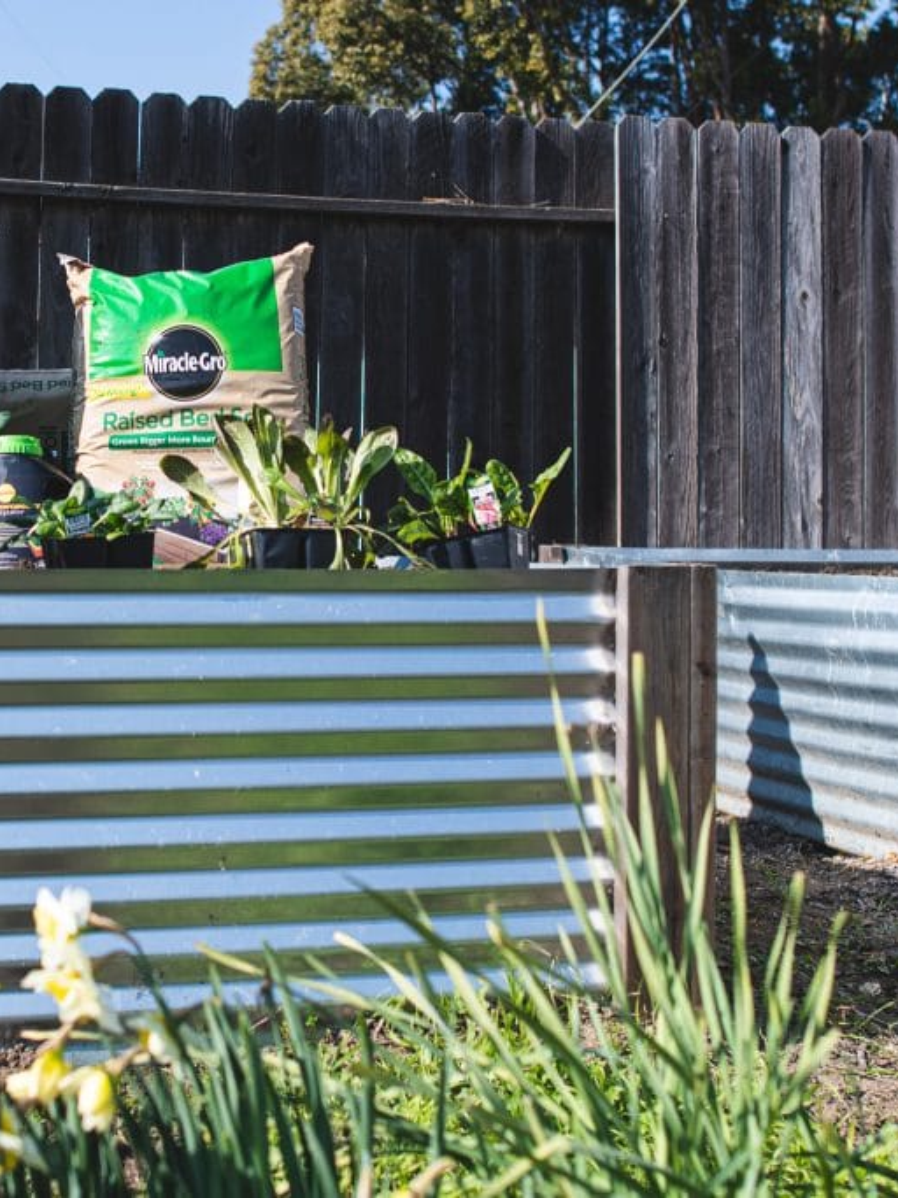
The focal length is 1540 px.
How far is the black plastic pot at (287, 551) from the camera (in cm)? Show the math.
Edges: (249, 548), (336, 548)
Physical span ≈ 11.4 cm
Apparent span = 336 − 249 = 87 px
Depth = focal length × physical span / apparent span = 1540 × 11.4 / 87 = 201.8 cm
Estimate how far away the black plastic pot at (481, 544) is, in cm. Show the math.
Edges: (420, 550), (530, 550)
Physical span ≈ 15.2 cm
Apparent span = 530 − 420 = 110 px
Depth = focal length × physical span / apparent span = 1540 × 15.2 / 110 = 212.8 cm
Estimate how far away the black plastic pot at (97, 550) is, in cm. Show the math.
Edges: (41, 550), (154, 550)
Physical span ≈ 13.7 cm
Apparent span = 154 − 41 = 113 px
Depth = focal length × physical span / apparent span = 1540 × 13.7 / 113 = 186.7 cm
